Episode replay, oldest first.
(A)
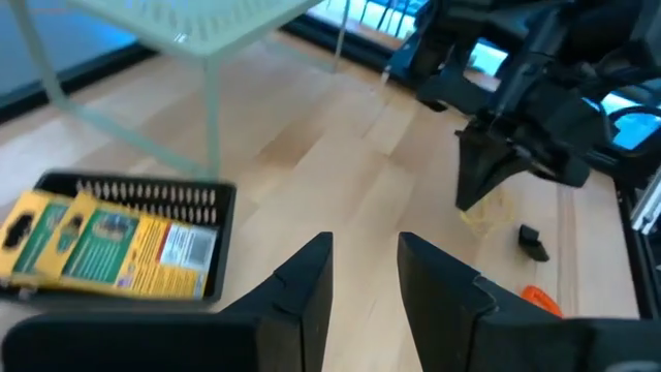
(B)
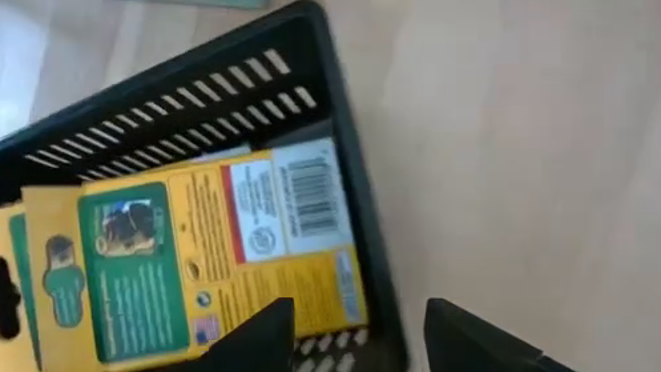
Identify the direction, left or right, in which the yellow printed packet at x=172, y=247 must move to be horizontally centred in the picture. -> Right.
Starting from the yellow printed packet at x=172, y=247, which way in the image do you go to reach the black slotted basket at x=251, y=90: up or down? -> Up.
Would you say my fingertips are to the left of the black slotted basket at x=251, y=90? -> No.
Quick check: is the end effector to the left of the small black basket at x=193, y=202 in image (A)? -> No.
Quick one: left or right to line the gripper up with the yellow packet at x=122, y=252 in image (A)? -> Left.
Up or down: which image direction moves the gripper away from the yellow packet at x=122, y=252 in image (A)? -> Up.
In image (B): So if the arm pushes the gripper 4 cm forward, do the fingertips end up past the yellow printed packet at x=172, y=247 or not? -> No.
